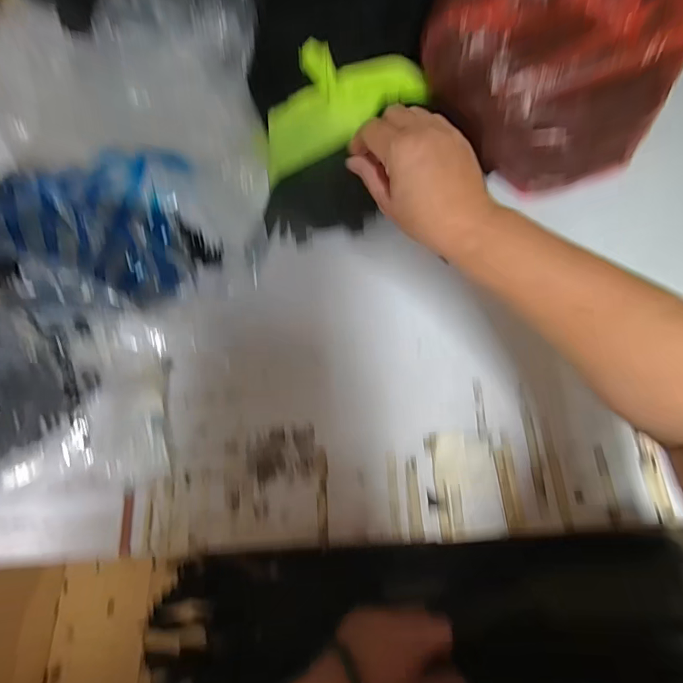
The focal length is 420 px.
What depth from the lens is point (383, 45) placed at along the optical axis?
18.70 inches

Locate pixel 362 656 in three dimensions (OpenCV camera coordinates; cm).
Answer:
(1.6, 23.7, 31.3)

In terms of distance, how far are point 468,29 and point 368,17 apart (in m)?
0.128

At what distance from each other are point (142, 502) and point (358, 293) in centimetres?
30.9

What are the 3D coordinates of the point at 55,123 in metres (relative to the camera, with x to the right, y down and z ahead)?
(-0.369, -0.281, 0.538)

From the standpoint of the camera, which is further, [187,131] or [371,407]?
[187,131]

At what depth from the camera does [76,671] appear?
3.305 feet

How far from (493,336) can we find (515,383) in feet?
0.177

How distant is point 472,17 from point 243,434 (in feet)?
1.523

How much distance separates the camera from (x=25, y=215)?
1.341ft

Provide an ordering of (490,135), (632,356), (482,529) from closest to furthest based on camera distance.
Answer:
(632,356) < (482,529) < (490,135)

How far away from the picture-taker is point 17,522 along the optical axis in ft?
1.323

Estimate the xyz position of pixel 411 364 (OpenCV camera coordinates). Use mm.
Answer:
(75, 24, 450)

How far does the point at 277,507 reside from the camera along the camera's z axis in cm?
40.6

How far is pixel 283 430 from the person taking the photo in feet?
1.402

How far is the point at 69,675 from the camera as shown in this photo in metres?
0.995

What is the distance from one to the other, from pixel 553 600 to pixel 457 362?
22.9 centimetres

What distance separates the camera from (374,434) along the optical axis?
0.427 m

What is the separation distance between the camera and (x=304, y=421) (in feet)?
1.414

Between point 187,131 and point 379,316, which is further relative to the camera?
point 187,131

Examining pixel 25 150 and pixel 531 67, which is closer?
pixel 531 67

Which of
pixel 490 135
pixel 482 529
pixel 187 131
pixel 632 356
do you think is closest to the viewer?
pixel 632 356

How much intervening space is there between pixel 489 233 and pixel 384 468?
0.809ft
